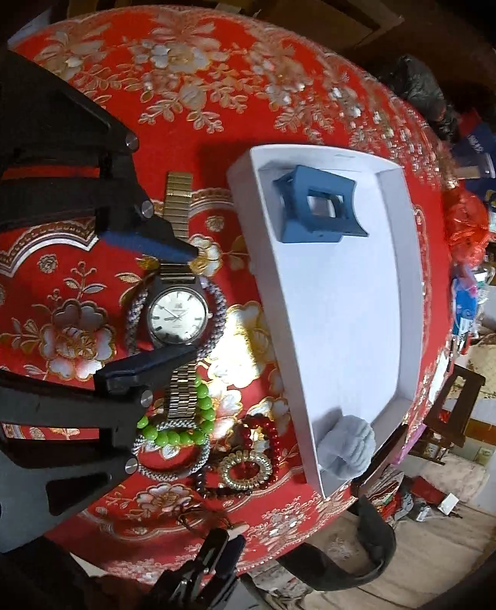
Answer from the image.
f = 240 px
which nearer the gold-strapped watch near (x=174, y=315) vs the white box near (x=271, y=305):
The gold-strapped watch.
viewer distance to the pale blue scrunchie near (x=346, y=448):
17 cm.
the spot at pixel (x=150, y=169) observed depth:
11 cm.
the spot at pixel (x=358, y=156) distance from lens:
16 cm.
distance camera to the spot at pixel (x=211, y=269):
14 cm.
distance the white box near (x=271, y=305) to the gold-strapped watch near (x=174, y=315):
6 cm.
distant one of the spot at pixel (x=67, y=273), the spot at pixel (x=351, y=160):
The spot at pixel (x=351, y=160).
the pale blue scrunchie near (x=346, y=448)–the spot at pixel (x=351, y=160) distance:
26 cm.
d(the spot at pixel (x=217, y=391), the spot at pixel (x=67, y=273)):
12 cm.
